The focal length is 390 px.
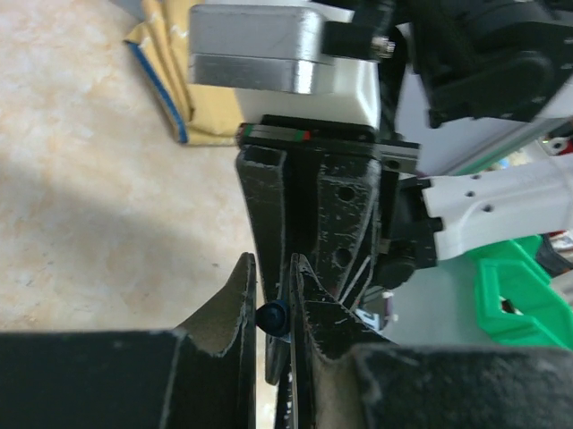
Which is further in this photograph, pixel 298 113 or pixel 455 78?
pixel 455 78

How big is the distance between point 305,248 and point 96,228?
0.21m

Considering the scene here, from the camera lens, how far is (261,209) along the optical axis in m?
0.17

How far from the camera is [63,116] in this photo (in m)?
0.34

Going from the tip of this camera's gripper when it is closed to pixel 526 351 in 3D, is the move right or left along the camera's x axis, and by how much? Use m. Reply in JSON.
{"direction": "right", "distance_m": 0.025}

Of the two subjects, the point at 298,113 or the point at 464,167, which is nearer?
the point at 298,113

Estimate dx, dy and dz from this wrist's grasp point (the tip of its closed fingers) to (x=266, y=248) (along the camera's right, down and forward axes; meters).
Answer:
(-0.005, -0.004, 0.032)

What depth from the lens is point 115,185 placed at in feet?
1.14

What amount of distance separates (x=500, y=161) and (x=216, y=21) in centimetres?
67.7

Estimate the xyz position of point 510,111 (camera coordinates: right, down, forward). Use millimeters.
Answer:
(120, -55, 208)

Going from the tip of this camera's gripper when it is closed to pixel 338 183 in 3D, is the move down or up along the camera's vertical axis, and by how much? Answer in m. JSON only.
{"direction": "up", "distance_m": 0.031}

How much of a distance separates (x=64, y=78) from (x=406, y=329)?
1.594ft

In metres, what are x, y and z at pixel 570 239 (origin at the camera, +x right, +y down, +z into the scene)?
(2.478, 0.223, 3.411)

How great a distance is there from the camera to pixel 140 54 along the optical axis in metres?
0.43

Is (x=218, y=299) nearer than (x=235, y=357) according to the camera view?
No

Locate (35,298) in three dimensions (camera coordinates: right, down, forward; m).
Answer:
(-0.176, 0.059, 0.264)

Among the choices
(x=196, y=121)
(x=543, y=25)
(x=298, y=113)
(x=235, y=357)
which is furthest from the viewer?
(x=196, y=121)

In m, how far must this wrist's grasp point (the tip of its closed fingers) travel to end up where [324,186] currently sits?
0.04

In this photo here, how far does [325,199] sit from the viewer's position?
0.16 meters

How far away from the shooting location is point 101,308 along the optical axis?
289mm

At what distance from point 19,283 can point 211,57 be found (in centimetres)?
24.0

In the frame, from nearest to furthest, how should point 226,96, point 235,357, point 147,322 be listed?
point 235,357 → point 147,322 → point 226,96

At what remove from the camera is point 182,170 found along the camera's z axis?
0.40 m

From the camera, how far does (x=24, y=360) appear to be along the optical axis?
3.3cm

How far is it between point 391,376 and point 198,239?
1.165ft

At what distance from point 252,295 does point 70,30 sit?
0.43 m

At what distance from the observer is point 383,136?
0.17m
